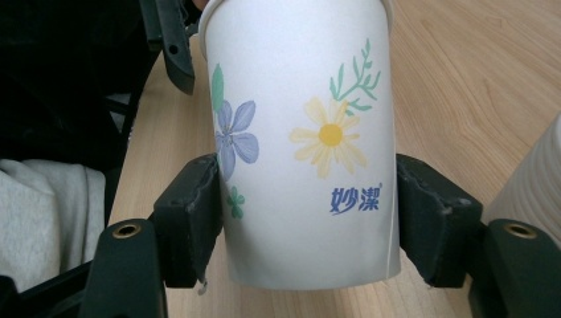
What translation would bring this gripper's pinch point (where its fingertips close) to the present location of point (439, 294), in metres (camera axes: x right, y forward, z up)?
(0.083, 0.051, -0.071)

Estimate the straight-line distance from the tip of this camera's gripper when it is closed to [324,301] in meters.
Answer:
0.103

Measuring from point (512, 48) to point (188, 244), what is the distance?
13.31 inches

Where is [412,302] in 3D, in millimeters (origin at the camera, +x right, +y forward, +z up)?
(76, 164, -83)

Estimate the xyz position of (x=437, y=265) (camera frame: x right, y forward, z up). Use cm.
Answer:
(3.9, 7.1, -2.7)

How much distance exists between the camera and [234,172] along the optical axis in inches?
3.24

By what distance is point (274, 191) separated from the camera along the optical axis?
7.7 cm

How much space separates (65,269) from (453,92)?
36.6 centimetres

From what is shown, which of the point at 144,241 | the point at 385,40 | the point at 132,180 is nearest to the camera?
the point at 144,241

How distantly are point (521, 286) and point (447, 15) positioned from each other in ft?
1.184

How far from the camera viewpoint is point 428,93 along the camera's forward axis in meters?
0.259

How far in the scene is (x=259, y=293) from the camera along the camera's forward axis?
186mm

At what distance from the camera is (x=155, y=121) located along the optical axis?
320 mm

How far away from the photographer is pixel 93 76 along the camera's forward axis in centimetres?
40.4

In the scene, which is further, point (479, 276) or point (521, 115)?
point (521, 115)

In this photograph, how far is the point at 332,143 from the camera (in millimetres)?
75

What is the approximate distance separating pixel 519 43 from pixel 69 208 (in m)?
0.465

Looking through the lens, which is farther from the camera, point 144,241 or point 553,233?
point 553,233

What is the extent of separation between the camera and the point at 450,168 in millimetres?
209

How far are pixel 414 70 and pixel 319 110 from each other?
249 millimetres

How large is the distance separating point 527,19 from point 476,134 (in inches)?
6.73

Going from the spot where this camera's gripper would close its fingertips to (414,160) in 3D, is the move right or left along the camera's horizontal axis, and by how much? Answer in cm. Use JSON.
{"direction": "right", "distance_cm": 3.4}

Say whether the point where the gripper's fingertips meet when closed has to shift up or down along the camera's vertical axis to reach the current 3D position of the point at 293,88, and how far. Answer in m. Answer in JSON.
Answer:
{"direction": "up", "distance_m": 0.025}

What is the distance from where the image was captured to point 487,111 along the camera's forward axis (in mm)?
232

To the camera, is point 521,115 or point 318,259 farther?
point 521,115

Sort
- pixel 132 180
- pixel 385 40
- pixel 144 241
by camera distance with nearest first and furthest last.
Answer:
pixel 144 241, pixel 385 40, pixel 132 180

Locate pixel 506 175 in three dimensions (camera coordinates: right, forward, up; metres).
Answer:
(0.156, 0.197, -0.012)
